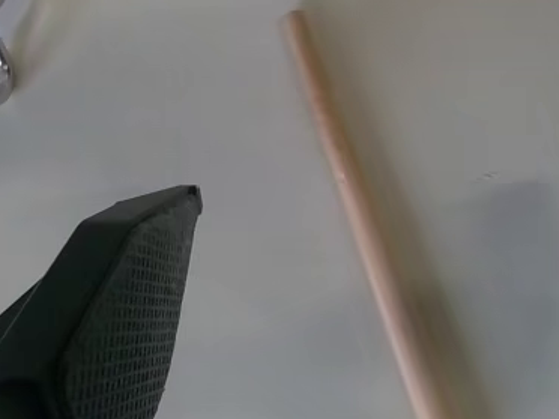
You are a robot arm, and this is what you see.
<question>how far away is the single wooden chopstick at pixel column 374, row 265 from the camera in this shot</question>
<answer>11.9 cm.</answer>
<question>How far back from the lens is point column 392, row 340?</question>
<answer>11.7 cm.</answer>
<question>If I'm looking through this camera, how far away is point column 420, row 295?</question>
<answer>11.7 cm.</answer>
